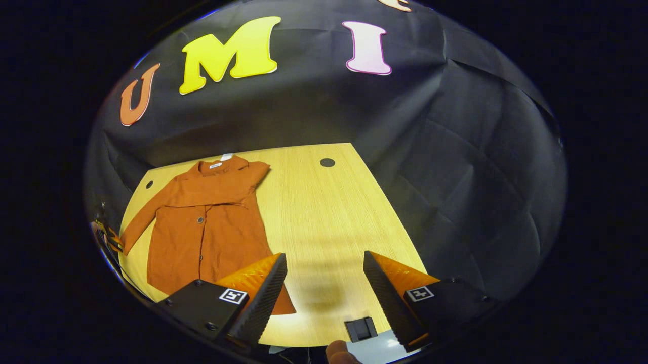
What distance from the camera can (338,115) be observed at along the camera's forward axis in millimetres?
588

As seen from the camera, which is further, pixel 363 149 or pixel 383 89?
pixel 363 149

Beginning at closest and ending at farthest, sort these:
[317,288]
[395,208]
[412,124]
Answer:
[317,288]
[412,124]
[395,208]

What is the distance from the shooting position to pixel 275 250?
34.4 cm

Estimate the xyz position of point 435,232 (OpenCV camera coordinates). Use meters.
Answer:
(0.542, 0.257, 0.639)

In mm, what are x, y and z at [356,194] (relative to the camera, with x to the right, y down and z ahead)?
(99, 29, 501)

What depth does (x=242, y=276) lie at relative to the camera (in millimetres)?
92

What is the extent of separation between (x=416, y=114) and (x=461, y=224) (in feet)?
1.991

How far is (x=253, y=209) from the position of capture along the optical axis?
418 millimetres

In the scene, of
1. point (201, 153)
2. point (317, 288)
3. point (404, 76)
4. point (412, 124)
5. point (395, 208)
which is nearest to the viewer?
point (317, 288)

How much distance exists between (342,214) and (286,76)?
0.515 metres

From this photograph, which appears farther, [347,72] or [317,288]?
[347,72]

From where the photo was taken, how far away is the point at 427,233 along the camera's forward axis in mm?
685

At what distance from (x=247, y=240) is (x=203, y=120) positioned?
503 mm

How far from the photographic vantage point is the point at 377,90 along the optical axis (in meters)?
0.513

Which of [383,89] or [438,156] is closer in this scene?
[383,89]

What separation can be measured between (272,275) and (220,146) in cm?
66.5

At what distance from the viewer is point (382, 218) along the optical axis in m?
0.432

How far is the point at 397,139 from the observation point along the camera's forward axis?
2.329 feet

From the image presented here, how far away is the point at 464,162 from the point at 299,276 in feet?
2.445

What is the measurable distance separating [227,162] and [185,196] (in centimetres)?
23.3

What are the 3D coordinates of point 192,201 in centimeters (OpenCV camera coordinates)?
(-43.1, 5.7, 40.2)

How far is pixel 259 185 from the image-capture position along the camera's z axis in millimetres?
504
